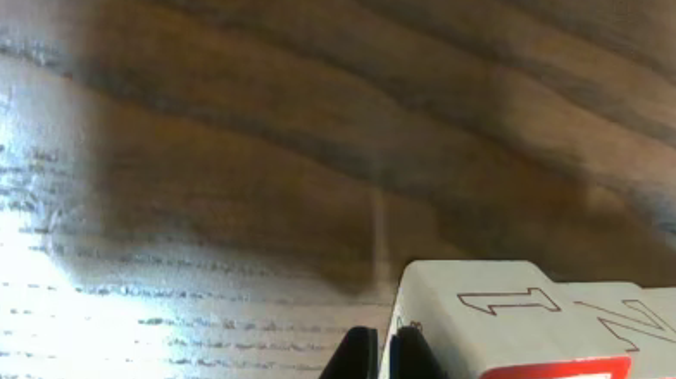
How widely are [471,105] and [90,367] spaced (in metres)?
0.08

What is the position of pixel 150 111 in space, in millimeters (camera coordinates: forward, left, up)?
(84, 27, 12)

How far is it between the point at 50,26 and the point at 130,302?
4.5cm

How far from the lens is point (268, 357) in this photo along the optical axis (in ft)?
0.35

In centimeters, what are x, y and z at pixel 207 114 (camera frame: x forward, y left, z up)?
(8.6, 2.0, 1.1)

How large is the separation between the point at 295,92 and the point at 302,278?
0.113 ft

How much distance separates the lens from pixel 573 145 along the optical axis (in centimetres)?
10.6

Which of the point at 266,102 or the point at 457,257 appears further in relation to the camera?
the point at 457,257

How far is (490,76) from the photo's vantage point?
0.10 meters

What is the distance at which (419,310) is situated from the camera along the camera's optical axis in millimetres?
101

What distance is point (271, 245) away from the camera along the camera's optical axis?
0.322ft

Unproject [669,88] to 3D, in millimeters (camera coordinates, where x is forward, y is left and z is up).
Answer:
(106, -67, 20)

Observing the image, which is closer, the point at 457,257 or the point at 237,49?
the point at 237,49

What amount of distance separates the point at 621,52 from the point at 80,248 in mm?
100

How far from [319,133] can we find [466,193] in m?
0.03

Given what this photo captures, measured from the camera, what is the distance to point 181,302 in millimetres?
98

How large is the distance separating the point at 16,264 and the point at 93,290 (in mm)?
12

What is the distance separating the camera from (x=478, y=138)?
10.0 centimetres

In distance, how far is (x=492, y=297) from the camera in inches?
3.91

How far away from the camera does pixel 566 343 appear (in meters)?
0.09

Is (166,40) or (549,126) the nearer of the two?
(166,40)
